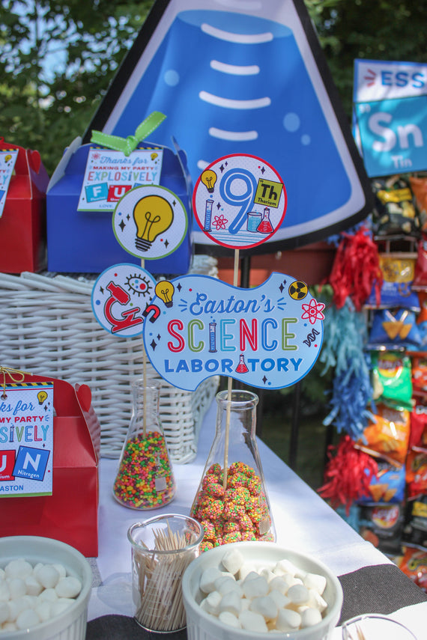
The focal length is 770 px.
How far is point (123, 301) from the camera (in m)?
0.768
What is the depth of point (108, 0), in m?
1.726
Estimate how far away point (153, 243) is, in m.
0.764
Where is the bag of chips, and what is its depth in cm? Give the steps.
Position in the image: (395, 208)
Endpoints: (386, 177), (401, 236)
Apparent size = √((401 − 386)² + (236 − 177)²) = 61 px
Actual size ≈ 10.8 cm
Depth = focal length × actual size / apparent size = 770 × 10.8 / 61 = 136.3 cm
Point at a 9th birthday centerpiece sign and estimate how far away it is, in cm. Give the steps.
Position in the image: (226, 310)
Endpoints: (231, 377), (244, 155)
Apparent size = √((244 − 231)² + (377 − 155)²) = 222 px
Actual size ≈ 20.5 cm
Depth = focal length × actual size / apparent size = 770 × 20.5 / 222 = 71.1 cm
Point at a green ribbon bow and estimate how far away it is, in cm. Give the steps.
Position in the image: (130, 139)
Endpoints: (91, 141), (165, 116)
Apparent size = √((165 − 91)² + (141 − 116)²) = 78 px
Actual size ≈ 9.6 cm
Depth = focal length × actual size / apparent size = 770 × 9.6 / 78 = 94.8 cm
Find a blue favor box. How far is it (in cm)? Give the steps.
Position in the image: (96, 226)
Endpoints: (48, 227), (190, 203)
Apparent size = √((190 − 48)² + (227 − 203)²) = 144 px
Actual size ≈ 17.0 cm
Depth = focal length × actual size / apparent size = 770 × 17.0 / 144 = 90.9 cm
